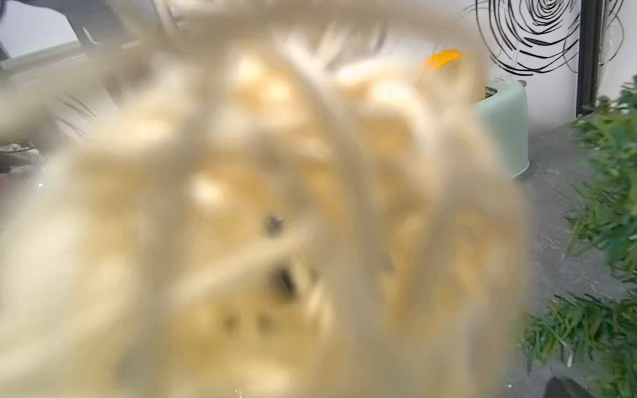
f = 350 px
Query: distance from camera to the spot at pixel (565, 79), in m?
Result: The camera is separated from the spot at pixel (565, 79) by 0.723m.
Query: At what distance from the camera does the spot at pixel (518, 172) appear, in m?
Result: The spot at pixel (518, 172) lies at roughly 0.583m from the camera.
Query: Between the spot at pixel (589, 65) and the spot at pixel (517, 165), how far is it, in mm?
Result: The straight-line distance between the spot at pixel (517, 165) and the spot at pixel (589, 65) is 360mm.
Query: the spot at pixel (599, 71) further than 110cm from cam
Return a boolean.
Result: false
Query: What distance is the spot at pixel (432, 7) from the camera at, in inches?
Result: The camera is separated from the spot at pixel (432, 7) by 24.7in.
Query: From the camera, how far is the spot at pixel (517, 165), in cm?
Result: The estimated depth of the spot at pixel (517, 165) from the camera is 57.6cm.
